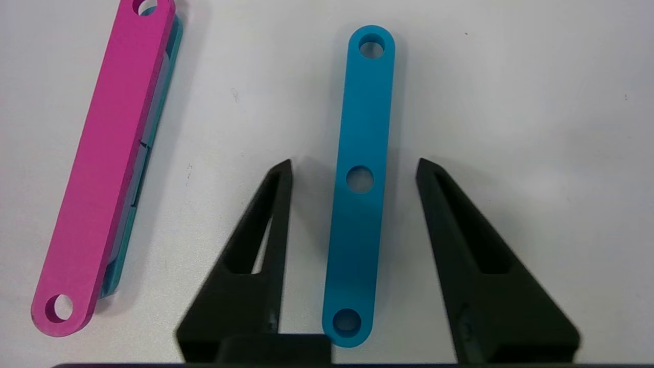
### How wide is the blue strip @ (358, 194), so I know how far to open the claw?
1.7 centimetres

### What distance separates the blue strip @ (358, 194) from the camera?
11.3 centimetres

### Longest side of the blue strip @ (358, 194) — how long?
11.1 centimetres

